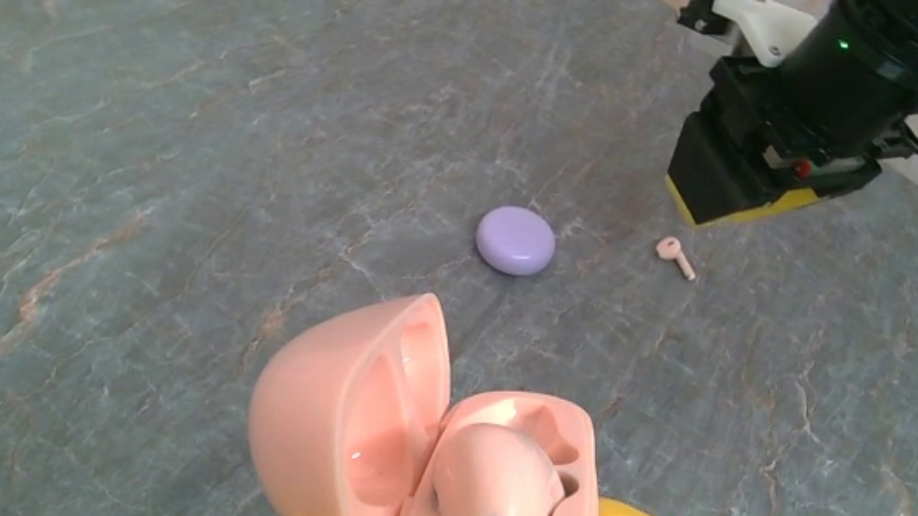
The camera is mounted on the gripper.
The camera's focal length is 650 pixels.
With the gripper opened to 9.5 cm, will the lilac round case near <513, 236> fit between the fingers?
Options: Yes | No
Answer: Yes
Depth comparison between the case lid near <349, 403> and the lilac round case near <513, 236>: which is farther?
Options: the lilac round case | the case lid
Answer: the lilac round case
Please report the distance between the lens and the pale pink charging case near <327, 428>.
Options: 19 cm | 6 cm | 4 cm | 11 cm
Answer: 6 cm
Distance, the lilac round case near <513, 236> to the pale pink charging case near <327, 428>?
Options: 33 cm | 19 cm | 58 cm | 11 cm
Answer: 33 cm
